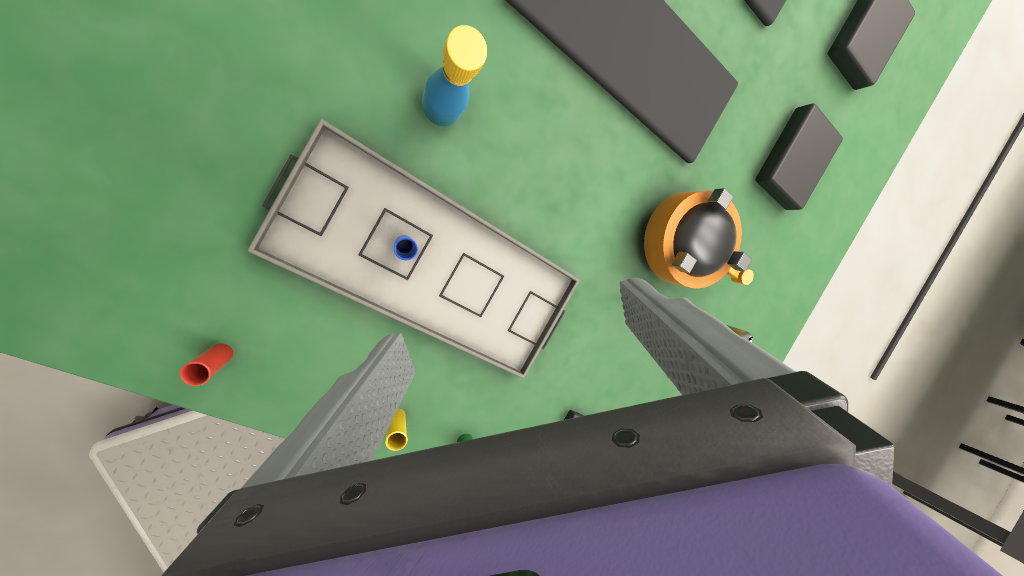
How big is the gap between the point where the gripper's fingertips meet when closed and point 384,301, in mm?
279

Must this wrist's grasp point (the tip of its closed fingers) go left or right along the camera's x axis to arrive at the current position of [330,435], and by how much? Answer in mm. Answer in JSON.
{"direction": "left", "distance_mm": 56}

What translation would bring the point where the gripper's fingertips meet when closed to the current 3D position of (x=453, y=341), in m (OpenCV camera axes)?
(-0.072, 0.044, 0.260)

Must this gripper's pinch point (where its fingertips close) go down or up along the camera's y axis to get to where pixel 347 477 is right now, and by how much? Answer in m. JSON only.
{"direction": "down", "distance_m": 0.017}

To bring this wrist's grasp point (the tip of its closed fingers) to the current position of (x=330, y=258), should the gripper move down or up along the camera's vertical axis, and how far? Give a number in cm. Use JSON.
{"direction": "up", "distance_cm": 5.3}

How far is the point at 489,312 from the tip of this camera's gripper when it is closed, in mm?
279

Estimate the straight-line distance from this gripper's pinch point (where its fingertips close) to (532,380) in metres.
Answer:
0.342

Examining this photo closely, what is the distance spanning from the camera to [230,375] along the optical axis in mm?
394

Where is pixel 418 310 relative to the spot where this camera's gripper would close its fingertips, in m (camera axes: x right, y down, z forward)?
(-0.112, 0.006, 0.250)

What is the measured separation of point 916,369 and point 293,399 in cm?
311.2

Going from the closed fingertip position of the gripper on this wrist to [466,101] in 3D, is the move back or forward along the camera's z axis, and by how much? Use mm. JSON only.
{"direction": "forward", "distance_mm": 175}

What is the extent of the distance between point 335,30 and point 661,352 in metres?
0.432

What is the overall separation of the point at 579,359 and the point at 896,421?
279.0cm

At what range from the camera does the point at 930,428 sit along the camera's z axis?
7.485ft

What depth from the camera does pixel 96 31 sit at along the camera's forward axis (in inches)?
12.40

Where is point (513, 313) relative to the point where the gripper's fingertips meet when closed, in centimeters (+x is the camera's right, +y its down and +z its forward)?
(0.1, 1.2, 28.8)

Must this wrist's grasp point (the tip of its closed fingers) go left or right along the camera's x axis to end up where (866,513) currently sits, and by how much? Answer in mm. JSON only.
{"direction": "right", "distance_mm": 40}

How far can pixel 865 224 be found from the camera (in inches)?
69.04

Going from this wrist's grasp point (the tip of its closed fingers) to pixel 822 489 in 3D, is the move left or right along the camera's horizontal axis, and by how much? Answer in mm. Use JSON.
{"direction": "right", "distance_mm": 38}

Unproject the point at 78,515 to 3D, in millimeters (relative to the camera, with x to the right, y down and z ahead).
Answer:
(-1189, 624, 1003)
